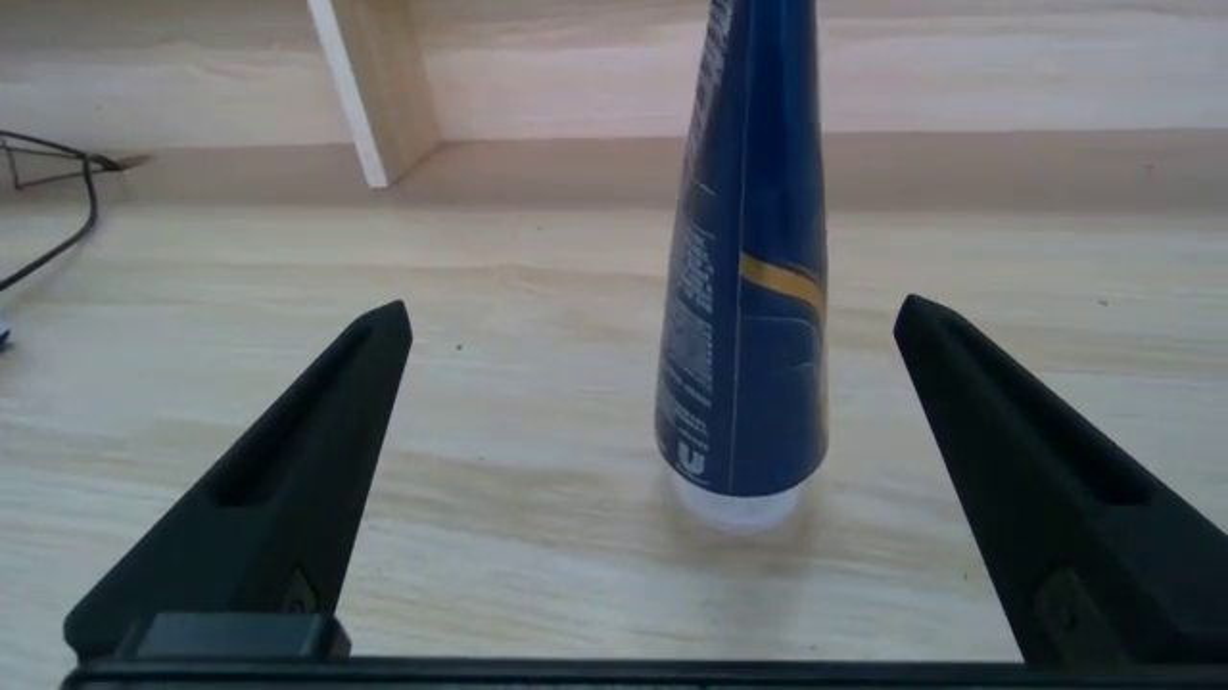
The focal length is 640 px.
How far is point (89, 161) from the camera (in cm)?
57.6
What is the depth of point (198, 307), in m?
0.373
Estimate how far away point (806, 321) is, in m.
0.146
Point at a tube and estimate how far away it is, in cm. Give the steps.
Pixel: (751, 288)
Opposite edges: (668, 266), (827, 266)
Apparent span = 827 - 668 = 159 px
Physical span ≈ 3.6 cm
Distance = focal length × physical span / apparent span = 640 × 3.6 / 159 = 14.5 cm
